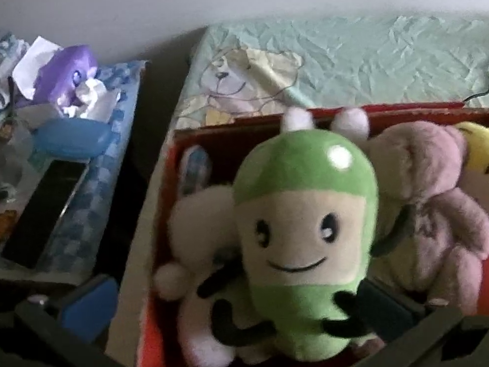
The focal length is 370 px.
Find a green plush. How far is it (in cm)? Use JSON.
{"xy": [307, 187], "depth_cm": 17.2}
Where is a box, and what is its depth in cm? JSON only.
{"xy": [160, 362], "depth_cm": 20.3}
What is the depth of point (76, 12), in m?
0.613
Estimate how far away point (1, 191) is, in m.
0.455
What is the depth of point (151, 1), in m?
0.595
